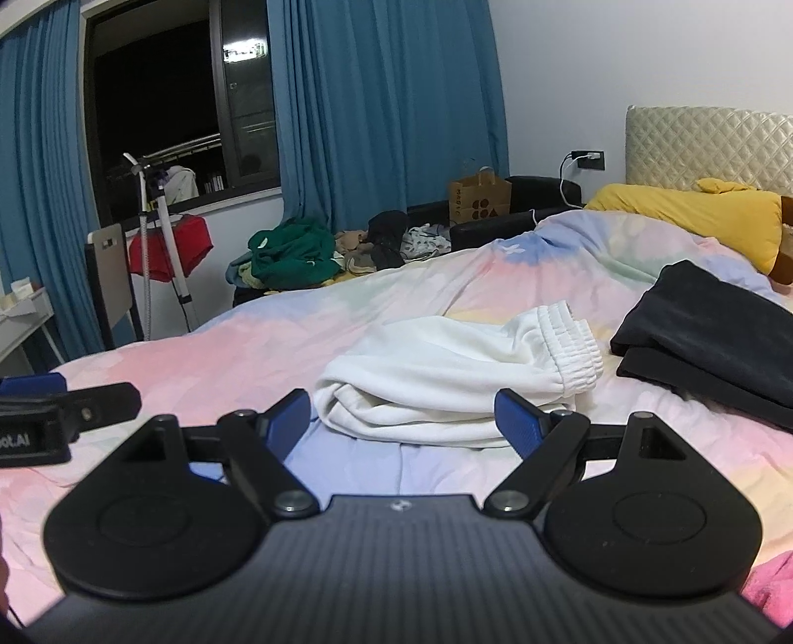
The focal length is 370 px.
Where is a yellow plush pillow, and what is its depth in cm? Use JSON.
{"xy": [692, 209], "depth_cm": 84.4}
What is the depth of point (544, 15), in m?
1.286
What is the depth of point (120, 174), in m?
1.624
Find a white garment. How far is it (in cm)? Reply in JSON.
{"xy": [422, 381], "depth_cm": 41.2}
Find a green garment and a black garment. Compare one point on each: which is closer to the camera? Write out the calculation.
Green garment: at (293, 255), depth ≈ 141.6 cm
Black garment: at (717, 341), depth ≈ 36.7 cm
Comparison: 36.7 < 141.6
Closer: black garment
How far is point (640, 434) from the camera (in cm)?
7.2
